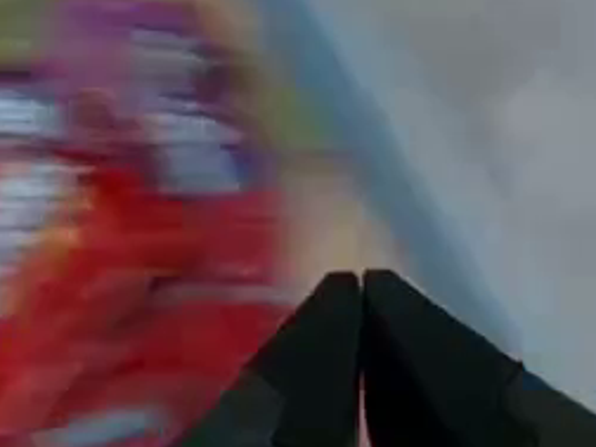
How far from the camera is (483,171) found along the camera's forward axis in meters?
0.211

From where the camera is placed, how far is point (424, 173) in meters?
0.213

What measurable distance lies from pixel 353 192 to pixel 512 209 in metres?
0.043

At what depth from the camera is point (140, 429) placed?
0.186 metres

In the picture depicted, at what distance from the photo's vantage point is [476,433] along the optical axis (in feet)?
0.209

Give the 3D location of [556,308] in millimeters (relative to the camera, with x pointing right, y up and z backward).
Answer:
(66, -22, -199)

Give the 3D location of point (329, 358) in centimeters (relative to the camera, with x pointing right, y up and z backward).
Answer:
(0.3, -1.3, -7.8)

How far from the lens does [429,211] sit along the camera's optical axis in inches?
8.27

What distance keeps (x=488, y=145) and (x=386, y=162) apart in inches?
1.12

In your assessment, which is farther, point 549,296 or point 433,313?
point 549,296

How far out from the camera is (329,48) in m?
0.227

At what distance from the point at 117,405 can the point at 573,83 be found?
149mm

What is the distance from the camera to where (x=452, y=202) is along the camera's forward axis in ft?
0.689

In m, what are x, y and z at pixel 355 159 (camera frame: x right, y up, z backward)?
(0.016, 0.018, -0.217)

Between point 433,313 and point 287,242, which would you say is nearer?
point 433,313

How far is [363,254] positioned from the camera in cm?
20.9

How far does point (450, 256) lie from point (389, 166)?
3.0cm

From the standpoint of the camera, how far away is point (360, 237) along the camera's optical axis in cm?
21.0

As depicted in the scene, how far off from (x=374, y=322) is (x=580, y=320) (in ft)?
0.413
